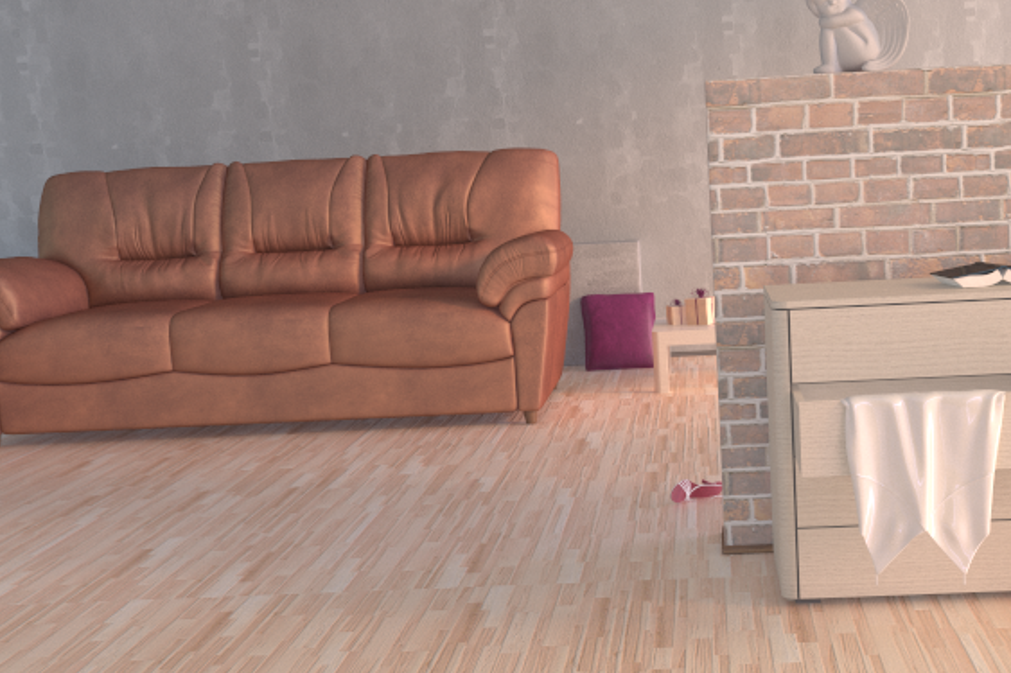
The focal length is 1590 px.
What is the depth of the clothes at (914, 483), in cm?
291.5
